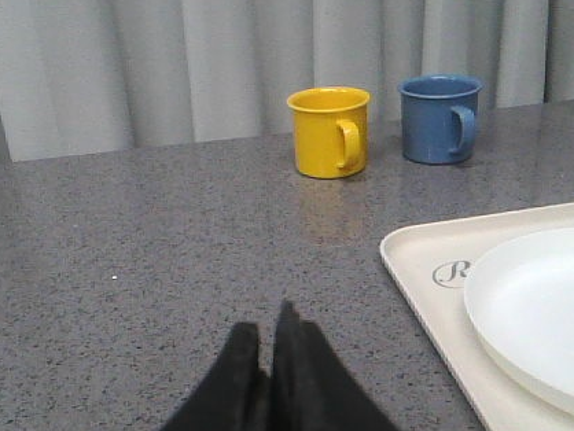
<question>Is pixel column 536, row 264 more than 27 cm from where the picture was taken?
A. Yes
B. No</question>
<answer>A.</answer>
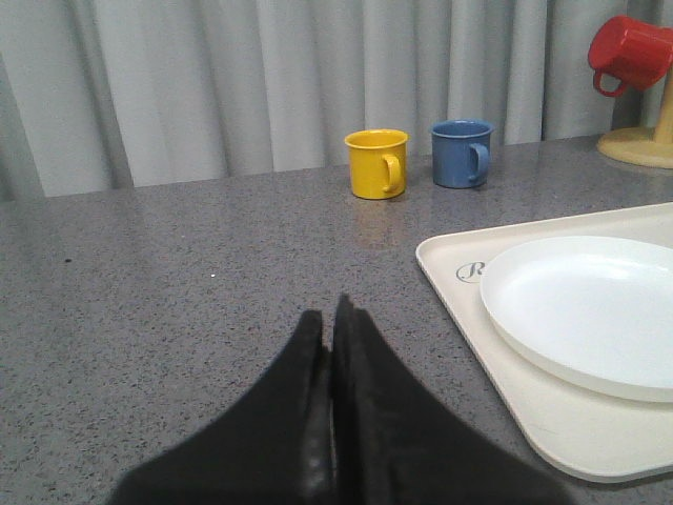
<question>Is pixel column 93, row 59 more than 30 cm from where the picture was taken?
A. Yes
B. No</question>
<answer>A.</answer>
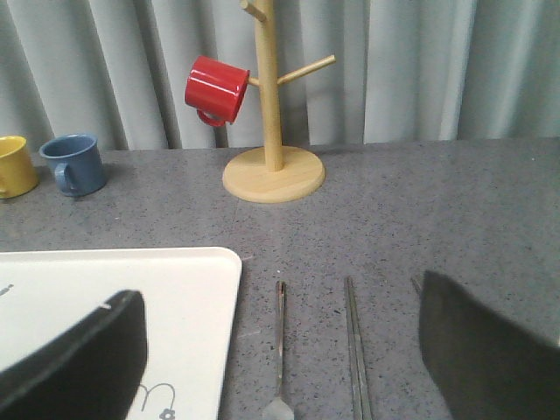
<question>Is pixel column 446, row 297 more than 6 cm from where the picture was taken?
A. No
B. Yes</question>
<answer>B.</answer>
